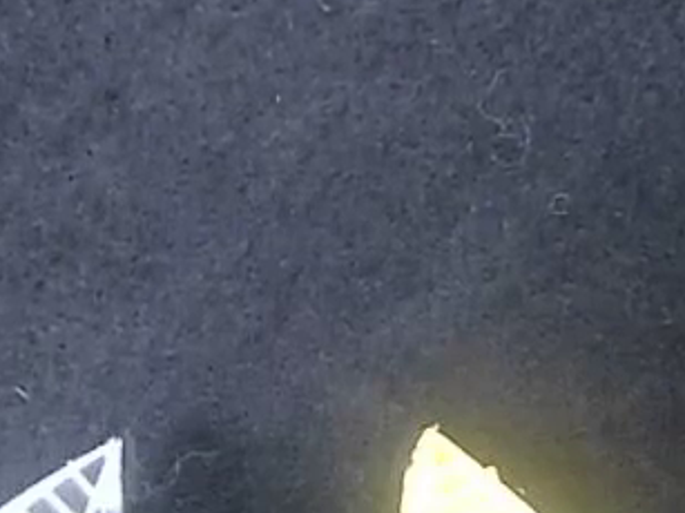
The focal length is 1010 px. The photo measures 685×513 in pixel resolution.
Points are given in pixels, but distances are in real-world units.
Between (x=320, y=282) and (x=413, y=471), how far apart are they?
3.0 centimetres

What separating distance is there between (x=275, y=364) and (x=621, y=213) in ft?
0.169

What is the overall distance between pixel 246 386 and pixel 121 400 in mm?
17

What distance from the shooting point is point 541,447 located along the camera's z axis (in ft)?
0.458

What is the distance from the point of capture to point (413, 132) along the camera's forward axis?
13.9 centimetres

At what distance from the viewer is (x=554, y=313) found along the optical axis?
14.1 cm

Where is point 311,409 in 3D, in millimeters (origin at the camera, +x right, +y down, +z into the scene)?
(-4, 20, 134)

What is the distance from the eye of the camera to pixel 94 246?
131 millimetres

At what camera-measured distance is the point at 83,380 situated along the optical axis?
0.424 ft

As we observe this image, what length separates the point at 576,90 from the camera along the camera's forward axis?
0.469ft

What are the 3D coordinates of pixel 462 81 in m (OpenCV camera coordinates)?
(0.016, -0.023, 0.140)

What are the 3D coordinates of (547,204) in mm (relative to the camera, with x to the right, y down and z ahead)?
(27, -7, 142)

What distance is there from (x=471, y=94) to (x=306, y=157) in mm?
24

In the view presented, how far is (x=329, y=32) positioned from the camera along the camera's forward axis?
5.41 inches

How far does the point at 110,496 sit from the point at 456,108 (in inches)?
2.71

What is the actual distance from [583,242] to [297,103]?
0.141 ft

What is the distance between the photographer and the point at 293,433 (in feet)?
0.438

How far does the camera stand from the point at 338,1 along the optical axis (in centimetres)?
13.8
